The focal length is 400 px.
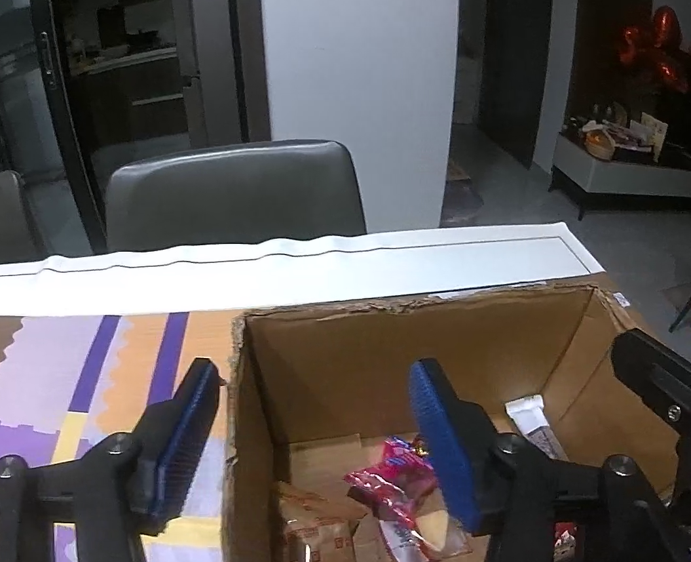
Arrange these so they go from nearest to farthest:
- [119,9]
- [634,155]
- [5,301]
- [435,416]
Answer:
1. [435,416]
2. [5,301]
3. [634,155]
4. [119,9]

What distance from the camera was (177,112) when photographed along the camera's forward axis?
280.1cm

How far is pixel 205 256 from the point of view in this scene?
510 mm

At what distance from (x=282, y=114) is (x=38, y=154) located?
3.256ft

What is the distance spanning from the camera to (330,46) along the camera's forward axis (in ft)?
3.399

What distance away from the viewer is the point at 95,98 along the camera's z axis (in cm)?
258.1

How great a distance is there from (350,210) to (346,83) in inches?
29.12

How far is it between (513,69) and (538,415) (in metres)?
3.019

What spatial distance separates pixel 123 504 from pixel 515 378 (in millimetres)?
280

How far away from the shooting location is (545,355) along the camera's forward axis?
0.269 metres

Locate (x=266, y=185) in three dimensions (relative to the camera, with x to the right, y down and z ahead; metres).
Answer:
(-0.109, -0.133, 0.544)

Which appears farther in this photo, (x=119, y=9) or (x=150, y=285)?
(x=119, y=9)

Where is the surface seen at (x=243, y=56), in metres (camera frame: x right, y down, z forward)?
(-0.287, -0.653, 1.015)

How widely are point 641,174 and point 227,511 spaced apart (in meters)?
2.601

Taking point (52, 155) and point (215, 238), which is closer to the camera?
point (215, 238)

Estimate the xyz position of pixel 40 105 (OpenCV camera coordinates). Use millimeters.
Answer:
(-1106, -634, 1056)

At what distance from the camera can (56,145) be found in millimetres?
1172

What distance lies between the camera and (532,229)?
1.886ft

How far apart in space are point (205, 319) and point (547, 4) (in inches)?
107.30

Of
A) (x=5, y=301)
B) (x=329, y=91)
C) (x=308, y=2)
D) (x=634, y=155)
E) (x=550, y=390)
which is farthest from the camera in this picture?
(x=634, y=155)

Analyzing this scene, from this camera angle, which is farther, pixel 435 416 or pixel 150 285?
pixel 150 285

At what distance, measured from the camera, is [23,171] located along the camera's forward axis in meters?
1.192

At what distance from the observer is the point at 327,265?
501 millimetres
